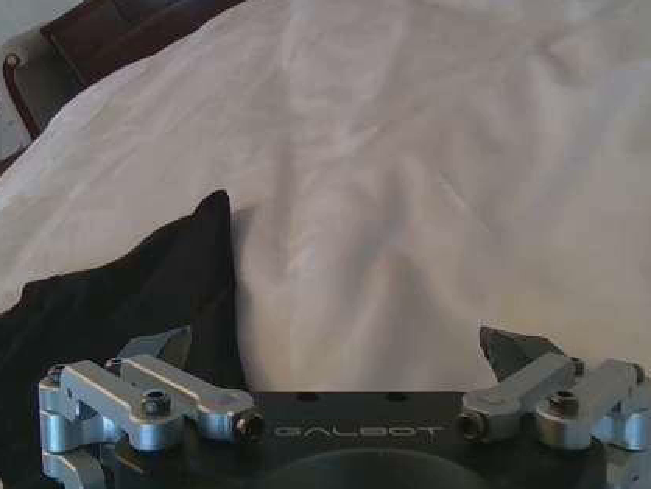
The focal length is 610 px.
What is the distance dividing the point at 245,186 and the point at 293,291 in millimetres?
172

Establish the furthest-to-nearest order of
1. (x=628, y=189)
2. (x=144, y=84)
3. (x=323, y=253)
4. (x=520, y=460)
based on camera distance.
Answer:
(x=144, y=84), (x=323, y=253), (x=628, y=189), (x=520, y=460)

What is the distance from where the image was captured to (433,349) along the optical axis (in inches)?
9.15

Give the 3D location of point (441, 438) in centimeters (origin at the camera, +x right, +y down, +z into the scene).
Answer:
(2.3, 3.8, 12.3)

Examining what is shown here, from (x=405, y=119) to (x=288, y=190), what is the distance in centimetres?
9.2

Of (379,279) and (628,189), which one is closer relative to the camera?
(628,189)

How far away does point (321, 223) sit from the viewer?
32.8 cm

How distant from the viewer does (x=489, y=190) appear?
277 millimetres

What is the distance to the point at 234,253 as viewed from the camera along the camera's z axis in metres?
0.374

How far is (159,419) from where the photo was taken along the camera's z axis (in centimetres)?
11.9

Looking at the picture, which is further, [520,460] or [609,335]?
[609,335]

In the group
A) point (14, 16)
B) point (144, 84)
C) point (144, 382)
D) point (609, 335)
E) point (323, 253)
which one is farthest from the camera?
point (14, 16)

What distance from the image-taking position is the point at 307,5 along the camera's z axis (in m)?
0.883

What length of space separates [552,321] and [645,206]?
0.055m

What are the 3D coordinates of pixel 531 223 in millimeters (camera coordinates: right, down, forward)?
(84, -9, 250)

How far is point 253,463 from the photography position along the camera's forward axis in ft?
0.367

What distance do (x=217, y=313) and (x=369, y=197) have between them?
0.099 meters

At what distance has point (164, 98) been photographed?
845mm

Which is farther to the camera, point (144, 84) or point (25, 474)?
point (144, 84)

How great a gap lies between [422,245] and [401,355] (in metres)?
0.059

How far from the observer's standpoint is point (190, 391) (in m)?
0.133

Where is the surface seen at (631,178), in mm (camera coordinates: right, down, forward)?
(117, -25, 235)

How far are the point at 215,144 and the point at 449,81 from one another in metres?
0.239
